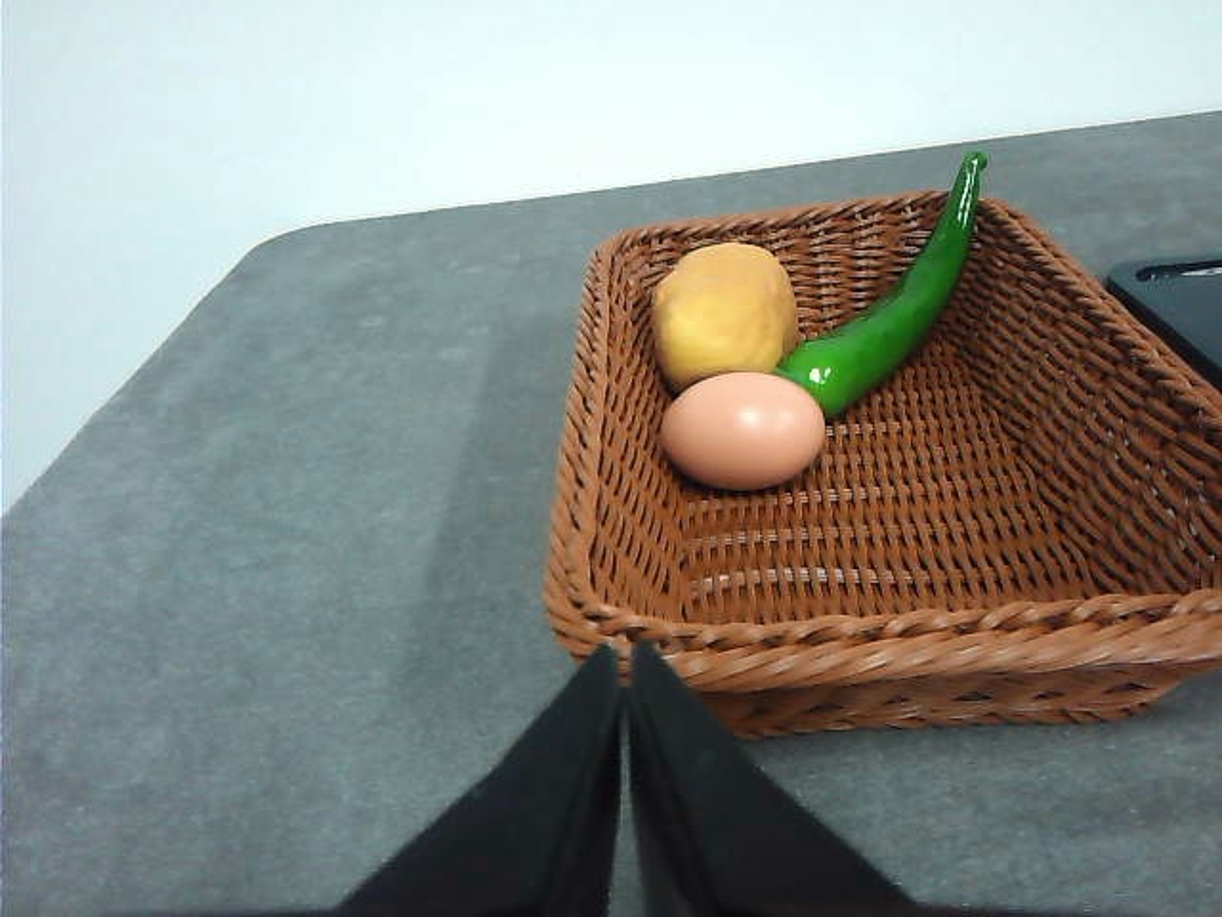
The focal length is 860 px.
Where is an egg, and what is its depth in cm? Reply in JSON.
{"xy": [743, 430], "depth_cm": 30.5}
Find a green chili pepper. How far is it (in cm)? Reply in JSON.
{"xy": [890, 316], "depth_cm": 36.9}
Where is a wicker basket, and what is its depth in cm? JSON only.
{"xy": [898, 574], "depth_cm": 28.7}
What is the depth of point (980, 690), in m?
0.223
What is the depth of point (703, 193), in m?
0.669
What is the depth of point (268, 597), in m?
0.326
